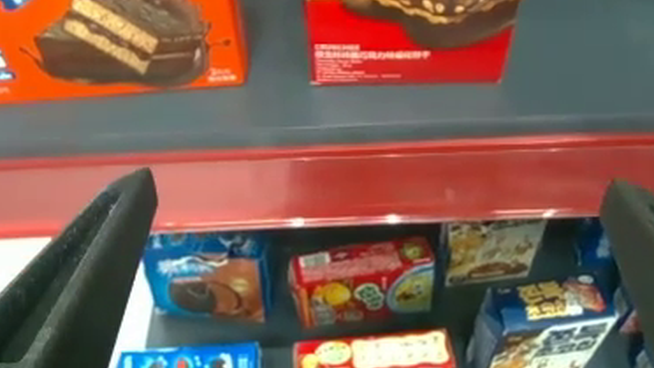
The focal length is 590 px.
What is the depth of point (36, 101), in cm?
27.5
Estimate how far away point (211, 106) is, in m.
0.270
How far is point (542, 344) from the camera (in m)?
0.465
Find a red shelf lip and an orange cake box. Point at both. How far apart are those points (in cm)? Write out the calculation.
Red shelf lip: at (517, 176), depth: about 26.4 cm
Orange cake box: at (13, 2), depth: about 23.7 cm
Offset across the image: about 22.4 cm
Depth offset = 26.4 - 23.7 = 2.7 cm
Distance = sqrt(offset across the image^2 + depth offset^2) = sqrt(22.4^2 + 2.7^2) = 22.6 cm
